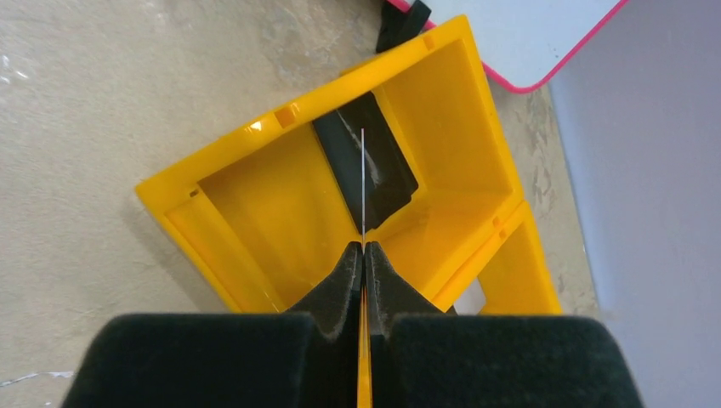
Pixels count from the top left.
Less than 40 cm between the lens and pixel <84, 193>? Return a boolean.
true

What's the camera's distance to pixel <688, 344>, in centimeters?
46.2 cm

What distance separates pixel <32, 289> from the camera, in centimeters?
15.8 cm

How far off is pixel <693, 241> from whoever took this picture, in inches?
15.7 in

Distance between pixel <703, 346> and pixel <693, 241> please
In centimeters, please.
15.2 cm

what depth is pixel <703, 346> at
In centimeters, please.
44.8 cm

